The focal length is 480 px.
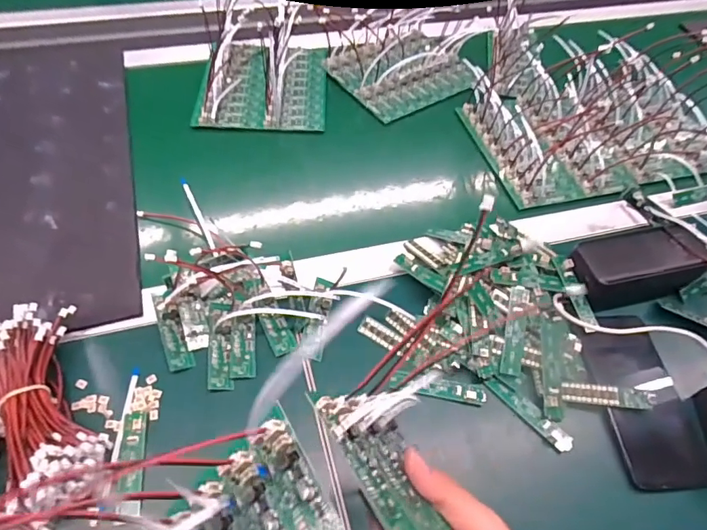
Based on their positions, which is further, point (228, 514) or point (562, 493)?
point (562, 493)

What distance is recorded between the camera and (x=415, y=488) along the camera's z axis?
0.811ft

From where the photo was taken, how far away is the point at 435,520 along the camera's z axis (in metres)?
0.241

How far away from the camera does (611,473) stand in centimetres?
40.0

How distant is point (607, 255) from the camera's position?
1.525 ft

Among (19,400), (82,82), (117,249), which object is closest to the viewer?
(19,400)

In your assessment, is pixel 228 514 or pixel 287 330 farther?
pixel 287 330

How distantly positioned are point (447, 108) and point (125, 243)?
1.475 feet

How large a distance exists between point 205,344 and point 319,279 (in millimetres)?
125

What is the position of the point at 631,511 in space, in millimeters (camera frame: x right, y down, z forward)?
(218, 193, 382)

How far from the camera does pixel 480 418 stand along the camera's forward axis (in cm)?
41.9

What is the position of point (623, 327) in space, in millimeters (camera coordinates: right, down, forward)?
(258, 59, 464)

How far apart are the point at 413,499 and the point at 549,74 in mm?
569

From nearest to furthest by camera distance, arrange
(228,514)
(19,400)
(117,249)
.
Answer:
(228,514), (19,400), (117,249)

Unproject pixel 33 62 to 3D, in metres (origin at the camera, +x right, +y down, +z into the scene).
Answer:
(-0.446, -0.282, 0.662)

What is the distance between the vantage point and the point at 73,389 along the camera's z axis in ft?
1.338

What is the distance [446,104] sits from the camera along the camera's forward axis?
26.39 inches

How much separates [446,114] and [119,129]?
0.430m

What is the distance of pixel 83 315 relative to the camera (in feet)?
1.433

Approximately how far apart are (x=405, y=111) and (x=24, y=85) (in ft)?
1.665

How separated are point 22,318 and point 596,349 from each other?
50.5cm

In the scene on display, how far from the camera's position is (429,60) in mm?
702

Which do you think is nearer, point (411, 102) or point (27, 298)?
point (27, 298)
